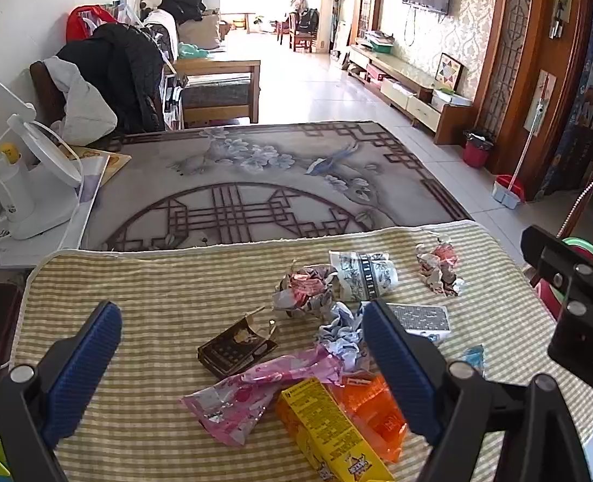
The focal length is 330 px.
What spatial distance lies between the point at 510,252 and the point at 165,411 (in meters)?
2.02

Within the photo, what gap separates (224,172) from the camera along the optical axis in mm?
606

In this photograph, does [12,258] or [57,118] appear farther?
[57,118]

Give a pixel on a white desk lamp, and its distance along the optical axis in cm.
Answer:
(29, 187), 41.1 cm

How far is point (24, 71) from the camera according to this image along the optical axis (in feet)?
1.64

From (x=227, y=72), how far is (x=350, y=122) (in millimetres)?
1426

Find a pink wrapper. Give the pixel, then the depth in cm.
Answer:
[246,388], 29.6 cm

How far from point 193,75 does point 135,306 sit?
6.223ft

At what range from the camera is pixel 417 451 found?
0.29 meters

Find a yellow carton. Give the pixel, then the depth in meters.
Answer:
[333, 442], 0.242 meters

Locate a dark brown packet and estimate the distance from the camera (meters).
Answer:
(238, 345), 0.346 meters

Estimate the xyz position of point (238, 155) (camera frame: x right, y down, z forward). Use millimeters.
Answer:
(-115, -174, 655)

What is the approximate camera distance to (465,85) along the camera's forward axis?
250.6cm

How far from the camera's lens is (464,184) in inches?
85.70

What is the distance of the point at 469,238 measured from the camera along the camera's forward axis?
0.54 metres

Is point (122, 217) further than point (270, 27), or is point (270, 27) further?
point (270, 27)

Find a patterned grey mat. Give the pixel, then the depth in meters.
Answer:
[262, 187], 0.583 meters

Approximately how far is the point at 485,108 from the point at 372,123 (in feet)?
7.14

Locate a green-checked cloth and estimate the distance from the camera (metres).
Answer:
[148,307], 0.375 metres

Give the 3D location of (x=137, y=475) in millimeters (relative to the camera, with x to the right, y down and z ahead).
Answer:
(-137, 230, 233)

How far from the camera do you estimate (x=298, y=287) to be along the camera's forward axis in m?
0.35

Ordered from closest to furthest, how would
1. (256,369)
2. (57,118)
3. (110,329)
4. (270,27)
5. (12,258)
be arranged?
(110,329) < (256,369) < (12,258) < (57,118) < (270,27)

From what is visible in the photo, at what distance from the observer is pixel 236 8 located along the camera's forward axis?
4063 mm
